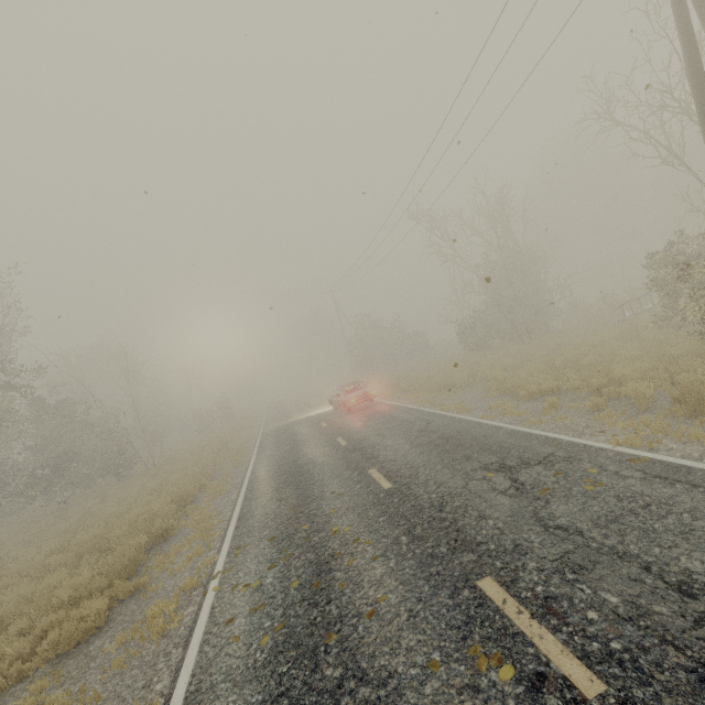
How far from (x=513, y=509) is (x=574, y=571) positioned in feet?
4.79

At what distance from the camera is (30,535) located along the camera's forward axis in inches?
626

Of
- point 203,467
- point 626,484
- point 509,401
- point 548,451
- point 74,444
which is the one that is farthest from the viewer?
point 74,444

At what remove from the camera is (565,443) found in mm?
6953

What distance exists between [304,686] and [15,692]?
17.6 ft

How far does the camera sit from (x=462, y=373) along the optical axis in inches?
691

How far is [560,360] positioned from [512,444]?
7693 millimetres

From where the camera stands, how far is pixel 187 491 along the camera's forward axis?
12.6 metres

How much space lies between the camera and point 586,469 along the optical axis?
18.6 feet

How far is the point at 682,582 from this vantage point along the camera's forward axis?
3.20 meters

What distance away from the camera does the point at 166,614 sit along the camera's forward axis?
19.8 ft

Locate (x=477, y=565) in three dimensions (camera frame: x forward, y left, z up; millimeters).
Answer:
(4270, -1514, -2582)

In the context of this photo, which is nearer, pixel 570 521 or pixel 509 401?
pixel 570 521

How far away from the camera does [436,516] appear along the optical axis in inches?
224

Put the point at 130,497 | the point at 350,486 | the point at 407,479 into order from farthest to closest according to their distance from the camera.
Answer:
the point at 130,497
the point at 350,486
the point at 407,479

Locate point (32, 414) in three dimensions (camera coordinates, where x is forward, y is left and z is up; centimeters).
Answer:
(1872, 1699, -331)

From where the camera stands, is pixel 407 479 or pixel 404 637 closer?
pixel 404 637

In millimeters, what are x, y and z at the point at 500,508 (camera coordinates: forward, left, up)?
(5320, -2236, -2353)

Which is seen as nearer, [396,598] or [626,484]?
[396,598]

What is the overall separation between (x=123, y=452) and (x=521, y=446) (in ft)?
79.8

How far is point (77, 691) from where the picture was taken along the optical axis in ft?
16.2
